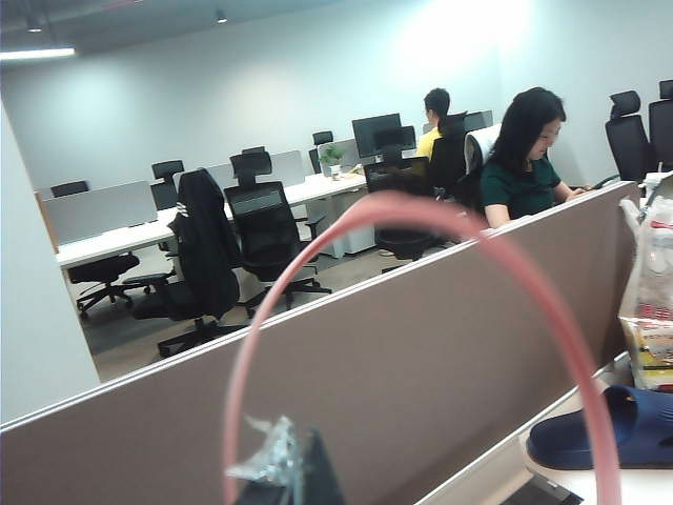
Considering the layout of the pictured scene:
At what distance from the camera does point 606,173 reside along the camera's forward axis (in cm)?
474.4

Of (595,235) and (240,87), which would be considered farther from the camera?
(240,87)

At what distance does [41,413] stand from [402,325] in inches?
14.94

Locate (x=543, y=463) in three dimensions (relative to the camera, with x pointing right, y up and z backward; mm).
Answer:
(290, -308, -705)

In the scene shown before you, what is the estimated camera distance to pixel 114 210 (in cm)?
390.6

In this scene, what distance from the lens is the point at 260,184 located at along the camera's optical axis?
338.4 cm

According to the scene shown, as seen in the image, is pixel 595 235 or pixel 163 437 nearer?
pixel 163 437

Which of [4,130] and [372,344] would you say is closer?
[372,344]

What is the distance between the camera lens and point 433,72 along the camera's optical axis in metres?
5.67

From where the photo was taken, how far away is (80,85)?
5083 millimetres

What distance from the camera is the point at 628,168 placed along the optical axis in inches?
129.39

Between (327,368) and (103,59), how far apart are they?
5661 mm

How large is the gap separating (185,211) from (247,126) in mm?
3012

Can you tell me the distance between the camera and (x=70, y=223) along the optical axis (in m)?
3.78

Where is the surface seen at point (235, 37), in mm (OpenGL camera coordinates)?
(-1223, 2398, -5311)

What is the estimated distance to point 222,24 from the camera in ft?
17.29

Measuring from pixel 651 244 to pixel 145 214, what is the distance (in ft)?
12.76
